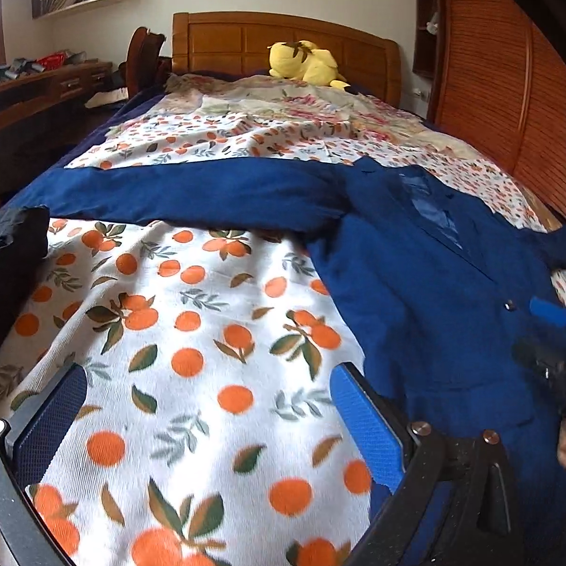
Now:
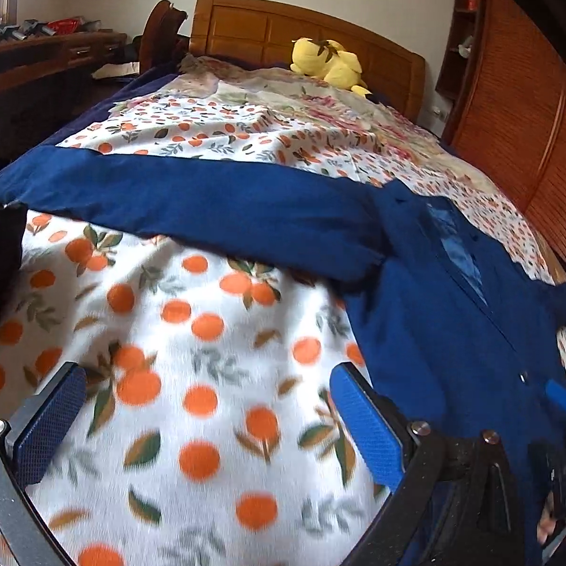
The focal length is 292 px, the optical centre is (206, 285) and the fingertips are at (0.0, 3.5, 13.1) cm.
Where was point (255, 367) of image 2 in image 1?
[232, 300]
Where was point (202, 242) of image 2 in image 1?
[188, 220]
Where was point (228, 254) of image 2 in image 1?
[209, 226]
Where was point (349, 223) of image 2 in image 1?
[308, 191]
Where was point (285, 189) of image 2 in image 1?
[253, 173]
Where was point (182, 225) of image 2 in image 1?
[172, 211]
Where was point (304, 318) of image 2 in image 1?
[272, 265]
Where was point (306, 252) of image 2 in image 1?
[271, 215]
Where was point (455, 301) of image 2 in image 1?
[424, 245]
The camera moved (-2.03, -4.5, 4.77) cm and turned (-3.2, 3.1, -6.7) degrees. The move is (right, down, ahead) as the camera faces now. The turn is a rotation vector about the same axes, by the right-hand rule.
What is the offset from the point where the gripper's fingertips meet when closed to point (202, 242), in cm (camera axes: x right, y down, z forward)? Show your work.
Same point in image 1: (188, 220)
Lens distortion: small
Without the rotation = (188, 220) rotated by (3.2, -3.1, 6.7) degrees = (181, 200)
Shift in y = 200 - 242 = -42 px
Pixels from centre = 200 - 285 = -85 px
Depth = (focal length × move down - pixels from centre × move ahead) / shift = (292 × (-4.5) - (-85) × 4.77) / (-42) = (-1314 - (-405.45)) / (-42) = -908.55 / (-42) = 21.6 cm
Right of the camera = (x - centre x) × depth / focal length = (202 - 206) × 21.6 / 292 = -0.3 cm
Down from the camera = (y - centre y) × depth / focal length = (242 - 285) × 21.6 / 292 = -3.2 cm
Offset = (right, down, depth) - fingertips = (-0.3, -3.2, 21.6) - (0.0, 3.5, 13.1) = (-0.3, -6.7, 8.5) cm
If I closed now, would that point be between the fingertips? no
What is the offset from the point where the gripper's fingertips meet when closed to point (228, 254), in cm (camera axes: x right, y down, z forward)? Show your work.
Same point in image 1: (209, 226)
Lens distortion: small
Without the rotation = (209, 226) rotated by (3.2, -3.1, 6.7) degrees = (201, 209)
Shift in y = 209 - 254 = -45 px
Pixels from centre = 209 - 285 = -76 px
Depth = (focal length × move down - pixels from centre × move ahead) / shift = (292 × (-4.5) - (-76) × 4.77) / (-45) = (-1314 - (-362.52)) / (-45) = -951.48 / (-45) = 21.1 cm
Right of the camera = (x - centre x) × depth / focal length = (228 - 206) × 21.1 / 292 = 1.6 cm
Down from the camera = (y - centre y) × depth / focal length = (254 - 285) × 21.1 / 292 = -2.2 cm
Offset = (right, down, depth) - fingertips = (1.6, -2.2, 21.1) - (0.0, 3.5, 13.1) = (1.6, -5.7, 8.0) cm
If I closed now, would that point be between the fingertips? no
